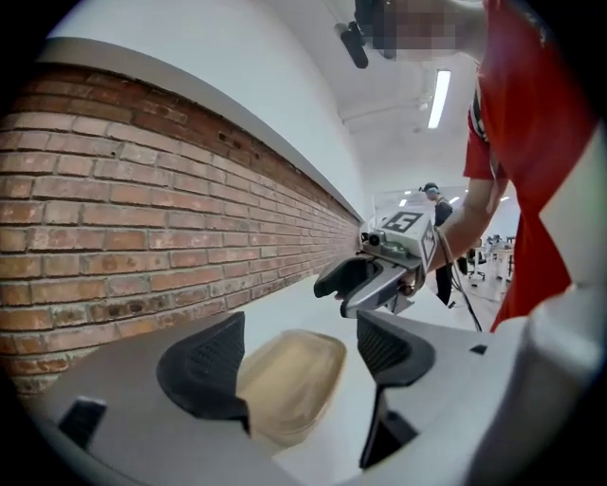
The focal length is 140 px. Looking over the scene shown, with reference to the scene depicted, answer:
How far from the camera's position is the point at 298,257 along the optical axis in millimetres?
944

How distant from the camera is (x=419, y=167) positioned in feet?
8.73

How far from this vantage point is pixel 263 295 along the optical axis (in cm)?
65.8

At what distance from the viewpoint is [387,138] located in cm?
252.7

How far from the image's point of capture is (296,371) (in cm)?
17.9

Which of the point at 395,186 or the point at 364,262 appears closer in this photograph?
the point at 364,262

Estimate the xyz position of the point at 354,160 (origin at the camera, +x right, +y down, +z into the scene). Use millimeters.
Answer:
(906, -1503, 2330)

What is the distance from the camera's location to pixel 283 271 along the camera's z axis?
2.630ft

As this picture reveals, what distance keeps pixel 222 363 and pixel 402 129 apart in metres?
3.80

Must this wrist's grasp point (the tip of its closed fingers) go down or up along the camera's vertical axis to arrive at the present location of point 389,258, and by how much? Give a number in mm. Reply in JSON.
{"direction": "up", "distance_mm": 31}

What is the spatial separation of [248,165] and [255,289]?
1.878 ft

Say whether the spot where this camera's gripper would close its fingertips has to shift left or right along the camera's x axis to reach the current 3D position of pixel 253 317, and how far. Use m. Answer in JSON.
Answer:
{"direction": "left", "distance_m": 0.156}

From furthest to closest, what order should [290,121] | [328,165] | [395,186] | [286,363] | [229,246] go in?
[395,186] → [328,165] → [290,121] → [229,246] → [286,363]

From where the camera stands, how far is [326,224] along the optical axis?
1.42m

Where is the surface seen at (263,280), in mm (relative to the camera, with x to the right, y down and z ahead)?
(-199, 181, 663)

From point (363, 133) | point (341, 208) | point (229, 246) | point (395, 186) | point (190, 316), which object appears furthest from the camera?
point (395, 186)

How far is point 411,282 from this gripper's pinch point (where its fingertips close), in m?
0.15

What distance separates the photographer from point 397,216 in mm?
213

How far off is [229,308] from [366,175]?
398.7cm

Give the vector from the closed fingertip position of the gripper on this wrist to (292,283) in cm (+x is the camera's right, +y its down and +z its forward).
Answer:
(-8.3, 20.0, 76.7)

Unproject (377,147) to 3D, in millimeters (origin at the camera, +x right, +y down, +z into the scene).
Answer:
(1846, -2408, 2984)

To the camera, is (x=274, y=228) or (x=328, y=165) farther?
(x=328, y=165)

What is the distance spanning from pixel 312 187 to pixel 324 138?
465 mm

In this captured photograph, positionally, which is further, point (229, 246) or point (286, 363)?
point (229, 246)

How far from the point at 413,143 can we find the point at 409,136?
385mm

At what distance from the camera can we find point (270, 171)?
0.72 metres

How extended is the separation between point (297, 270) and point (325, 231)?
61.2 centimetres
